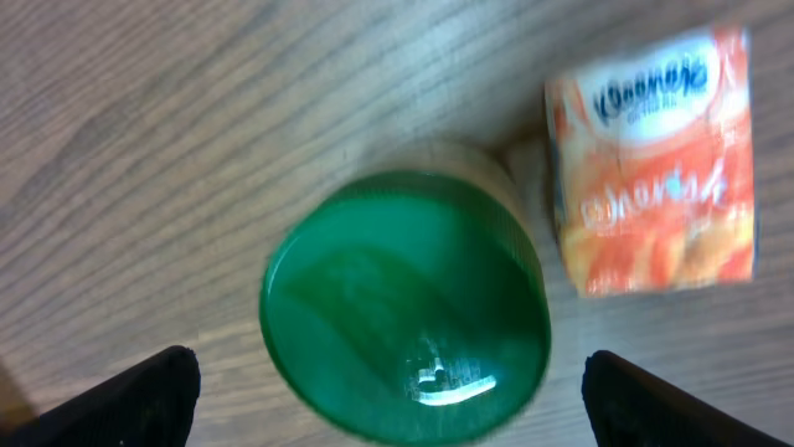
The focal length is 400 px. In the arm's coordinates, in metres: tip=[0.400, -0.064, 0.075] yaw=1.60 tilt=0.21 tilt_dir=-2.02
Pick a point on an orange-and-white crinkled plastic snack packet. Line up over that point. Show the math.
Orange-and-white crinkled plastic snack packet: pixel (649, 109)
Spot straight below the gripper: (392, 369)
Error right in the image ≈ 0.063 m
Error up in the image ≈ 0.057 m
Image right, in the arm's axes = (cos(yaw), sin(yaw)) = (cos(1.60), sin(1.60)) = (-0.029, 1.000)
Image up, in the arm's axes = (-sin(yaw), cos(yaw)) = (-1.000, -0.029)
Move = error right × image right + error up × image up = 0.063 × (-0.029, 1.000) + 0.057 × (-1.000, -0.029) = (-0.059, 0.061) m
Target = tip + move = (0.400, -0.064) + (-0.059, 0.061) = (0.341, -0.003) m
Length of the move = √((-0.059)² + 0.061²) = 0.085 m
Already lined up (within 0.02 m)? 0.085 ≥ 0.02, so no
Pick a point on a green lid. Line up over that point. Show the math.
Green lid: pixel (403, 312)
Spot straight below the gripper: (392, 369)
Error right in the image ≈ 0.003 m
Error up in the image ≈ 0.018 m
Image right, in the arm's axes = (cos(yaw), sin(yaw)) = (cos(1.60), sin(1.60)) = (-0.029, 1.000)
Image up, in the arm's axes = (-sin(yaw), cos(yaw)) = (-1.000, -0.029)
Move = error right × image right + error up × image up = 0.003 × (-0.029, 1.000) + 0.018 × (-1.000, -0.029) = (-0.018, 0.002) m
Target = tip + move = (0.400, -0.064) + (-0.018, 0.002) = (0.382, -0.062) m
Length of the move = √((-0.018)² + 0.002²) = 0.018 m
Already lined up (within 0.02 m)? 0.018 < 0.02, so yes
